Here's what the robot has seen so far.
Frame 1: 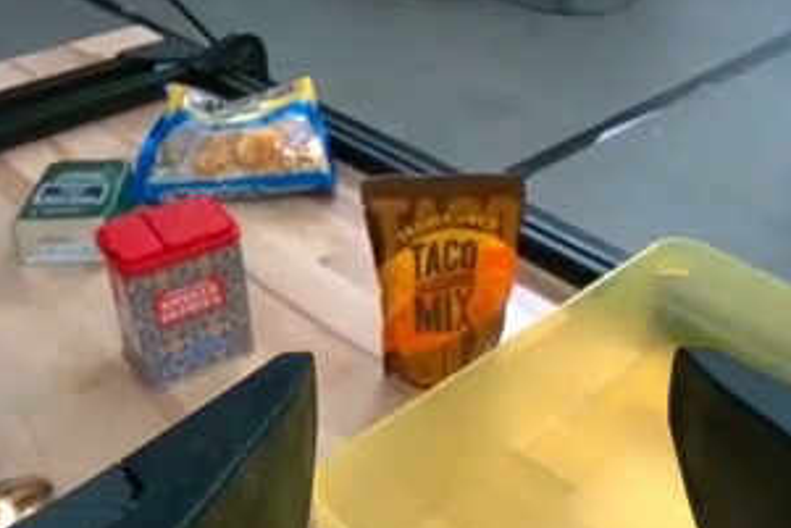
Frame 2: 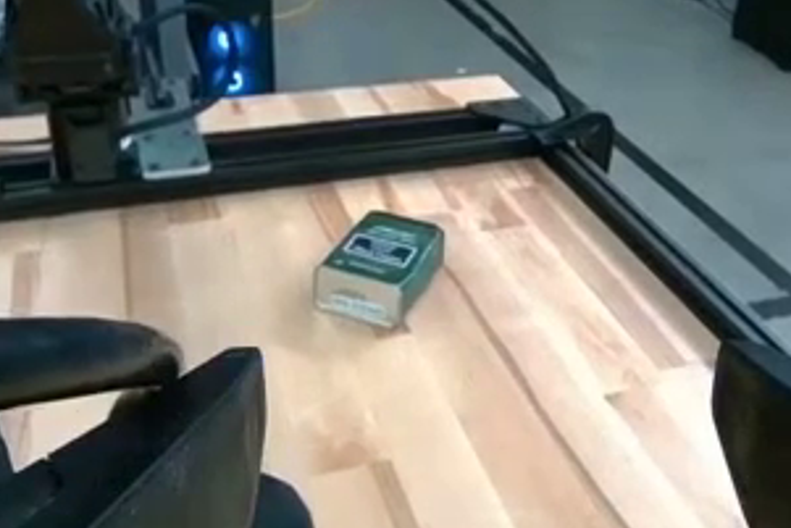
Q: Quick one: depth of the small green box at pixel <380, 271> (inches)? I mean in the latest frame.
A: 21.0 inches
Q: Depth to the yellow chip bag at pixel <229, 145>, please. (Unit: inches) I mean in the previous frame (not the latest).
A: 24.1 inches
